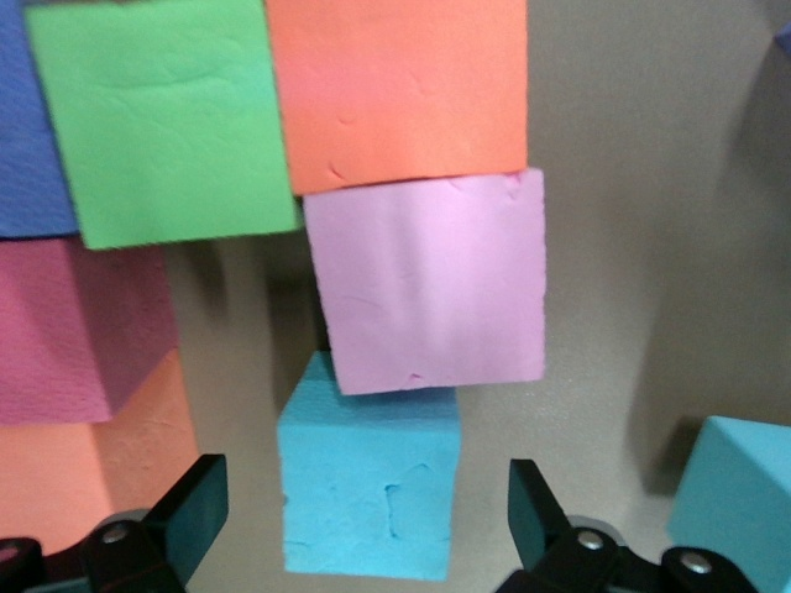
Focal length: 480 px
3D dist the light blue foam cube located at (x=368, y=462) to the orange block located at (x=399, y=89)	4.1 inches.
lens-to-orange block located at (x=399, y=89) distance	4.6 inches.
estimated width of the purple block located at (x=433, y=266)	2.4 inches.
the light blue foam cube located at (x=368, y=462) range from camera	5.7 inches.
